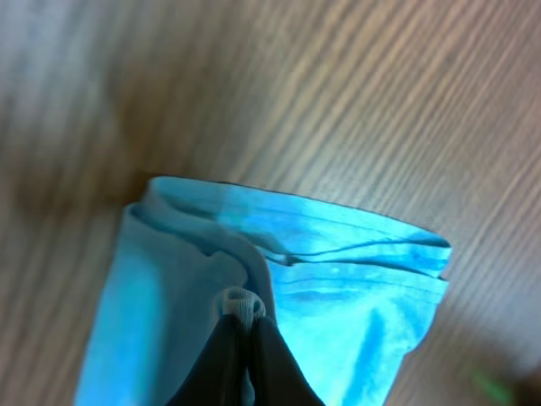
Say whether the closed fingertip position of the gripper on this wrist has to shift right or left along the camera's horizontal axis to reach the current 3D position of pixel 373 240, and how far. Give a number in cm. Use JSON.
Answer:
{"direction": "right", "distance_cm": 6.5}

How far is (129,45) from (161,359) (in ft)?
0.46

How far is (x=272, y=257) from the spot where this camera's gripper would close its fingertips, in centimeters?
9.3

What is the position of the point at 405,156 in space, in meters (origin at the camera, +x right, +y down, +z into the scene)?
(0.073, -0.026, 0.205)

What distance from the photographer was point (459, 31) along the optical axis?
0.628 ft

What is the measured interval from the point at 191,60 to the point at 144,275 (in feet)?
0.32

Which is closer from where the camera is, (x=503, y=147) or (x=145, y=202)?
(x=145, y=202)

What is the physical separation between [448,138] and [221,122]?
13.0 cm

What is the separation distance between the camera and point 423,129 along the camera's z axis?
0.666 feet

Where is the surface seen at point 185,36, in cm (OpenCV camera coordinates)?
(-3.5, -6.8, 14.6)

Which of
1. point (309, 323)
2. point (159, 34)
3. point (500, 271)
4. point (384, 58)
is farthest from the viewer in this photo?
point (500, 271)

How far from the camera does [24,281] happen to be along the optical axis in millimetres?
153

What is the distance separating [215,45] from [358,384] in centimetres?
21.7

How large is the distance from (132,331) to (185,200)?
0.07 m

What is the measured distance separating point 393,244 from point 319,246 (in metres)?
0.05

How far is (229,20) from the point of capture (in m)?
0.15

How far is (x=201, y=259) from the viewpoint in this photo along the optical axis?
16.6 centimetres

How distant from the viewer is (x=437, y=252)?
9.22 inches

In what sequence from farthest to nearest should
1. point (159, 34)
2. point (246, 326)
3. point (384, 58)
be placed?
point (384, 58), point (159, 34), point (246, 326)

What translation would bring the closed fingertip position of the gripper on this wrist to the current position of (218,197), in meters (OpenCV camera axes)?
(-0.018, -0.037, 0.075)

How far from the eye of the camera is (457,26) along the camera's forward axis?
0.19 m

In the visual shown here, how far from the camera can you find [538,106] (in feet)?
0.74

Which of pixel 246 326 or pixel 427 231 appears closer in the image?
pixel 246 326

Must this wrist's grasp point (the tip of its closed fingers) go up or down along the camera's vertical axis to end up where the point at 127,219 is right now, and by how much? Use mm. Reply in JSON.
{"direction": "up", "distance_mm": 27}

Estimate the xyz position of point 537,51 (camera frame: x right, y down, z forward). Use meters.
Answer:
(0.148, -0.085, 0.213)

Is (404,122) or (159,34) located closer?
(159,34)

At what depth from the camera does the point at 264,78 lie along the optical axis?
0.536 feet
